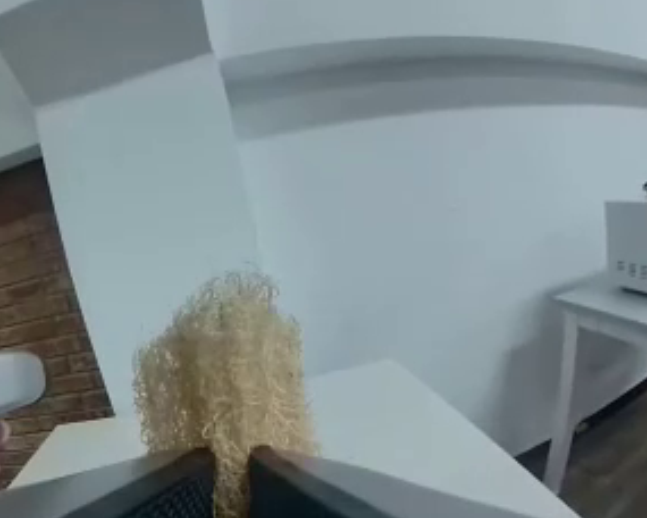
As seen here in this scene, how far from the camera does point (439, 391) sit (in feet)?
3.281

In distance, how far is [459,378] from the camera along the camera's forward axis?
1.014 metres

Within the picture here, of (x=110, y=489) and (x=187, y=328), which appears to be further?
(x=187, y=328)

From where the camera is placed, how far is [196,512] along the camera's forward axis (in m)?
0.082

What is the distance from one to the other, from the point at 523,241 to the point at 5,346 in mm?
1527

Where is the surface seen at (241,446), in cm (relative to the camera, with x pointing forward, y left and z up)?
(9.8, 2.4, -6.0)

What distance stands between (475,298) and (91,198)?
1.009 metres

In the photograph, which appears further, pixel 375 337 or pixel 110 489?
pixel 375 337

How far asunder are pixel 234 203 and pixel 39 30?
1.606 feet

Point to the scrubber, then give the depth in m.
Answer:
(223,371), 0.102 m

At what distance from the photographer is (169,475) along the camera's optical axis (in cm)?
7.5

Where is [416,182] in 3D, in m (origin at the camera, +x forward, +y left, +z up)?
(0.914, -0.246, 0.197)

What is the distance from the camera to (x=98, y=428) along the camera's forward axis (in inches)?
21.55

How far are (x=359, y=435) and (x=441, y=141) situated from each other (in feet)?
2.508

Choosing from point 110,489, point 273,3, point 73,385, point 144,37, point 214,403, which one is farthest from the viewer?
point 73,385

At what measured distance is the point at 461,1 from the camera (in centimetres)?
76.2

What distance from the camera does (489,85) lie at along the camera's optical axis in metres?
0.961

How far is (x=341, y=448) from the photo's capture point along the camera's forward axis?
46.8cm
